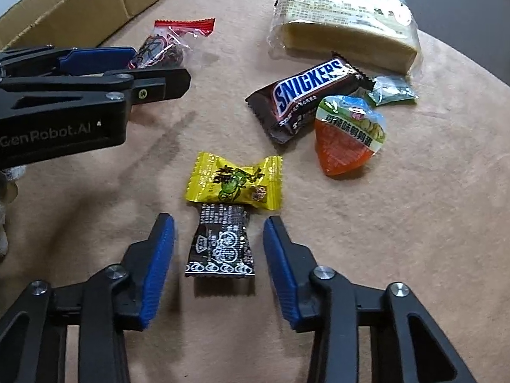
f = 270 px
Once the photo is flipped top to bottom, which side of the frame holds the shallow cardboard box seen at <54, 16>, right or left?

Left

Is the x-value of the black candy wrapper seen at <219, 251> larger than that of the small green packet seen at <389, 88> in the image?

No

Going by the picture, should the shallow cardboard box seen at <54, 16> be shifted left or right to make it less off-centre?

Right

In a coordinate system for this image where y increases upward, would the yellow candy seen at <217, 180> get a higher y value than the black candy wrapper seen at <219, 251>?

Yes

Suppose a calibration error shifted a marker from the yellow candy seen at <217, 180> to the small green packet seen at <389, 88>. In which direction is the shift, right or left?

Right

